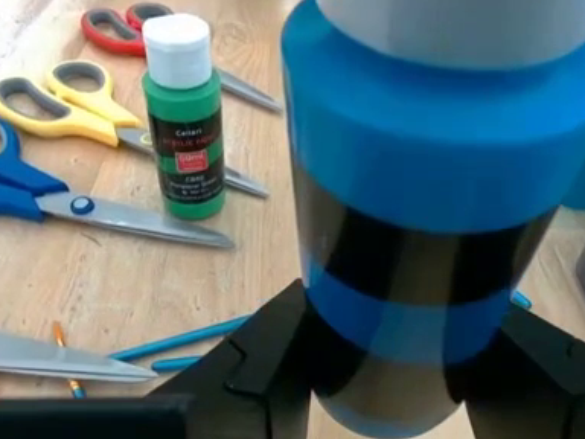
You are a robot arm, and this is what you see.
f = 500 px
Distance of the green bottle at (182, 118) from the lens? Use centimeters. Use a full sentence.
Measured from the camera, the green bottle at (182, 118) is 21.8 centimeters away.
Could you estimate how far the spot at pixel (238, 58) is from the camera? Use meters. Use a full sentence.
Seen from the camera, the spot at pixel (238, 58) lies at a depth of 0.390 meters.
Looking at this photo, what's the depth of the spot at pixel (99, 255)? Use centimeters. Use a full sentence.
Looking through the camera, the spot at pixel (99, 255) is about 24.6 centimeters away.
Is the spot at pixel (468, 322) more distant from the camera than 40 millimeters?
yes
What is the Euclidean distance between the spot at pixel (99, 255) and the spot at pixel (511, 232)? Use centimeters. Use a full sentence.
As the crow flies, the spot at pixel (99, 255) to the spot at pixel (511, 232) is 22.6 centimeters.
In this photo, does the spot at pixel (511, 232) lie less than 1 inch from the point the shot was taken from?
no
